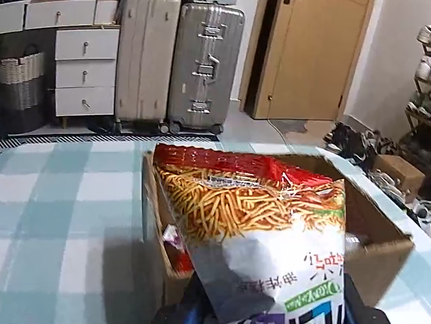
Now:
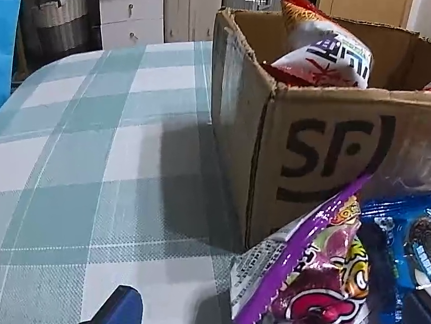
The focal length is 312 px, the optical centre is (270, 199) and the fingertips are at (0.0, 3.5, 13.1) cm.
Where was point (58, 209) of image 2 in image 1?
[25, 313]
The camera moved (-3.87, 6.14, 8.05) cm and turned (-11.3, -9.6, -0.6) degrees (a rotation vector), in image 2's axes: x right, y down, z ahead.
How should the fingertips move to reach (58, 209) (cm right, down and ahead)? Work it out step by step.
Match in image 1: (25, 313)
Lens distortion: too large to triangulate
Depth by eye: about 23.4 cm
Right of the camera: about -19.2 cm
Down from the camera: about 0.9 cm
Offset = (right, down, depth) - fingertips = (-19.2, 0.9, 23.4) - (0.0, 3.5, 13.1) = (-19.2, -2.6, 10.3) cm
Between the fingers? no
